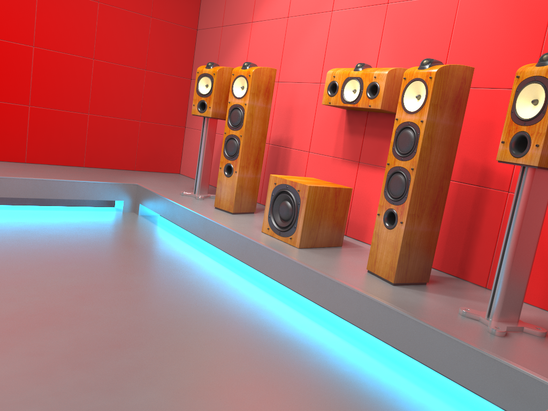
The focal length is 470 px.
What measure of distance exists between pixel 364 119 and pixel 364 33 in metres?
0.56

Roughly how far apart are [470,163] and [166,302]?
171cm

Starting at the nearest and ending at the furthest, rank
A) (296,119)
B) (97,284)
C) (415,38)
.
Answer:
(97,284) → (415,38) → (296,119)

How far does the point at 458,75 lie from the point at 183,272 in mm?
1754

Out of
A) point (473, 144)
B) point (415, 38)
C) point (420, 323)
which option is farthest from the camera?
point (415, 38)

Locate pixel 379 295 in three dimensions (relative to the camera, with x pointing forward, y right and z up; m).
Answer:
(2.05, 0.46, -0.39)

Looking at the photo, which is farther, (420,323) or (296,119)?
(296,119)

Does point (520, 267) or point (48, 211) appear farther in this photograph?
point (48, 211)

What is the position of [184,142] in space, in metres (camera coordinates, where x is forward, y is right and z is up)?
(5.05, -0.95, 0.67)

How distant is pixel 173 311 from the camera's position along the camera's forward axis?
7.08 feet

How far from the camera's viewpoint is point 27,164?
413 centimetres

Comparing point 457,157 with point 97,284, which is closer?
point 97,284

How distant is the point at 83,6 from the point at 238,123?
2089 millimetres

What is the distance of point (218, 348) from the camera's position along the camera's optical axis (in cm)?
188

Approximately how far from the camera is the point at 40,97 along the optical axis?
4149 millimetres

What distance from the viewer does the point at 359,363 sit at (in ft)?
6.35

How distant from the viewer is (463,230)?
2.53m

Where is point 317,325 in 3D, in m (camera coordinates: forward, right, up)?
(2.26, 0.21, -0.57)

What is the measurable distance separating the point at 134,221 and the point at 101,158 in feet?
3.80

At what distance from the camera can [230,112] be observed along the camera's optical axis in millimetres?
3314

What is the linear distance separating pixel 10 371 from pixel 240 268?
1.57 meters

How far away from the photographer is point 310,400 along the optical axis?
5.29 feet

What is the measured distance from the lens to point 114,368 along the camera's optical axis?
162 centimetres
